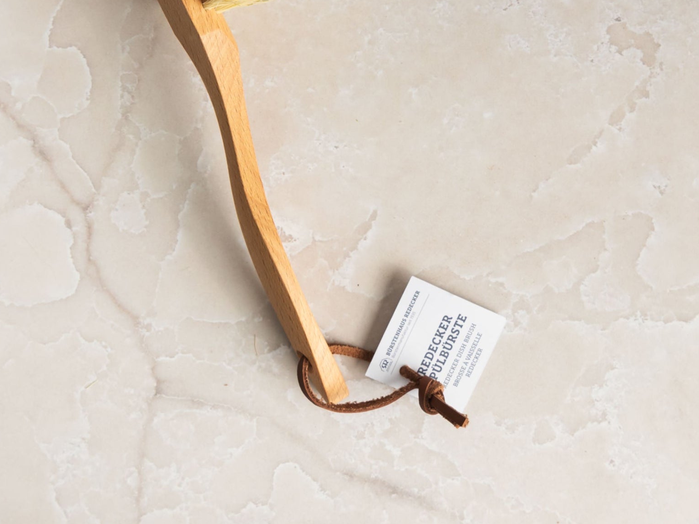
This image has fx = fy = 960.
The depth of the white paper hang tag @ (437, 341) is 44.4 centimeters.
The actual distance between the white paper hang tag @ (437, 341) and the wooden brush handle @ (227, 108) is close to 14.7 centimeters.
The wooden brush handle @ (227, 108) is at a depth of 41.2 centimeters.
